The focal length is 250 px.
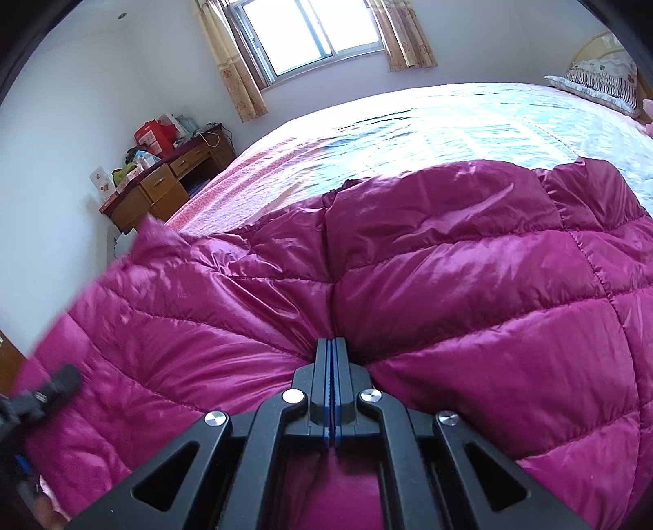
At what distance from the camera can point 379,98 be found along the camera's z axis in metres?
0.786

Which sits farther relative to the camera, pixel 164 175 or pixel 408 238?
pixel 164 175

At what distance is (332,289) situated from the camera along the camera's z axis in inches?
5.22

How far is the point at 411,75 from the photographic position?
1.316 metres

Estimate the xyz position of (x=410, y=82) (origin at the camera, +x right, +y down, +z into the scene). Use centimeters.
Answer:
(61.3, -148.5, 135.5)

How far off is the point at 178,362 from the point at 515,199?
0.201 metres

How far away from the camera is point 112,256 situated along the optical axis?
4.282 ft

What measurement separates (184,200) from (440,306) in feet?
5.728

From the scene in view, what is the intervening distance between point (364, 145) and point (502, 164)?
0.915ft

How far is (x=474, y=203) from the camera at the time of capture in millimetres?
116

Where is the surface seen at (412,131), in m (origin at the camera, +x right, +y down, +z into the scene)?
(0.137, -0.247, 0.343)

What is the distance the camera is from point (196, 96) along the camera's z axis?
1.530 m

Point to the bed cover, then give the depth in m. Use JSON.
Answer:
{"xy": [407, 130], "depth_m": 0.355}

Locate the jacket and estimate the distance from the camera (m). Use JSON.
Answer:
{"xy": [469, 284], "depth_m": 0.093}

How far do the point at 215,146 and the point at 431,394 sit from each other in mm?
2212

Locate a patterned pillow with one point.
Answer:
(596, 77)

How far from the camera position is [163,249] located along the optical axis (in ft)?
0.550

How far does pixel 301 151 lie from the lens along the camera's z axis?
1.407 feet

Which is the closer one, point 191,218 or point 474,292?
point 474,292

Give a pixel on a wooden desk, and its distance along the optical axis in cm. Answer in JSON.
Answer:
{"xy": [162, 187], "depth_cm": 124.1}

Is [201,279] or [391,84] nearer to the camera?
[201,279]

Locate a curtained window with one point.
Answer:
(319,33)
